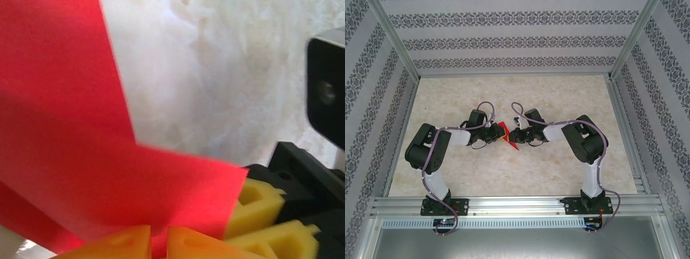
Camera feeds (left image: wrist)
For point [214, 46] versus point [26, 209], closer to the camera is point [26, 209].
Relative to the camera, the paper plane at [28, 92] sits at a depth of 77 mm.
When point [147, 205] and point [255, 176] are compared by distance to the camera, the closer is point [147, 205].
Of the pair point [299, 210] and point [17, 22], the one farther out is point [299, 210].
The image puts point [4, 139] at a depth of 74 mm.
